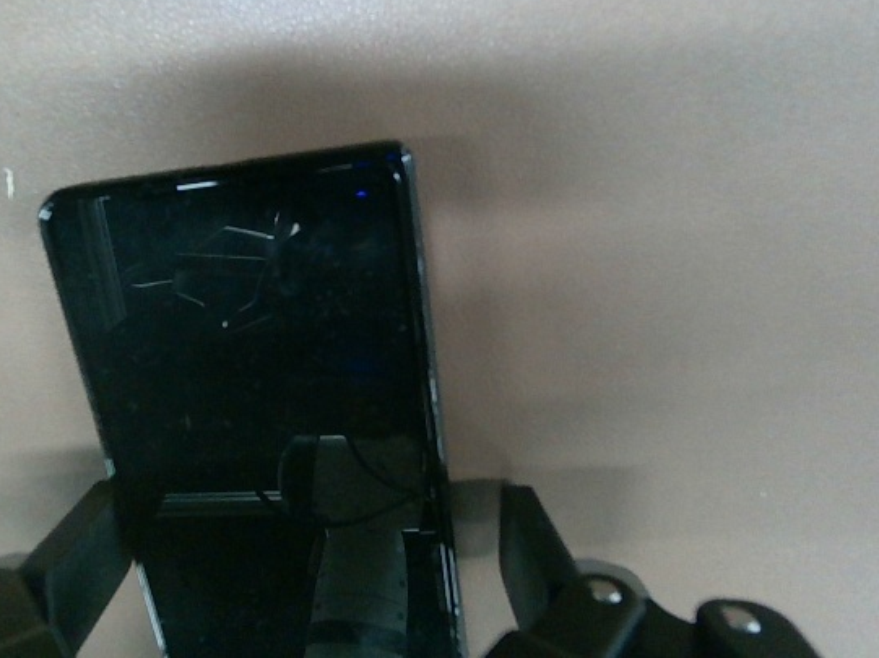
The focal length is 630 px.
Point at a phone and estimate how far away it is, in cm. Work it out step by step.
Location: (246, 299)
Edges: (100, 433), (438, 397)
Apparent size = √((438 - 100)² + (433 - 397)²) = 340 px
True size ≈ 6.8 cm
Distance = focal length × true size / apparent size = 630 × 6.8 / 340 = 12.6 cm
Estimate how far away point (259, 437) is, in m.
0.124
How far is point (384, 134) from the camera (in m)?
0.122
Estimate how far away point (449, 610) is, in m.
0.135
